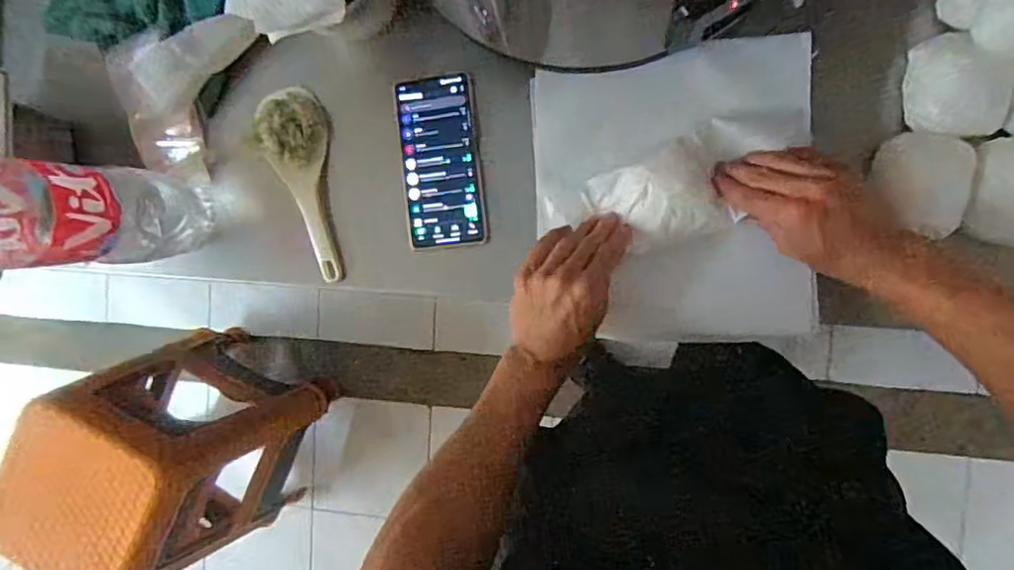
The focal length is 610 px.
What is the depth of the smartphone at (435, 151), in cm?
59.0
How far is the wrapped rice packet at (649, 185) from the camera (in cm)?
54.2
